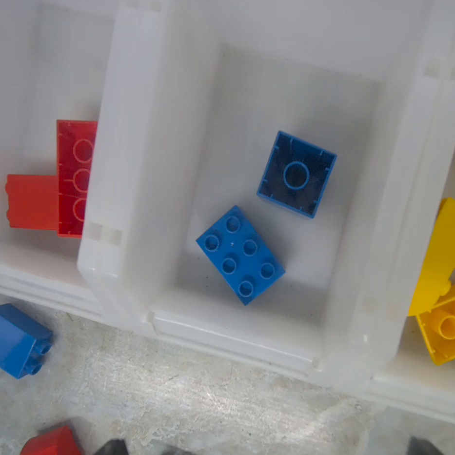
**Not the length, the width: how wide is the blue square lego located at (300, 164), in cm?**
About 3.2 centimetres.

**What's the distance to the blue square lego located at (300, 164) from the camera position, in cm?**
About 16.8 centimetres.

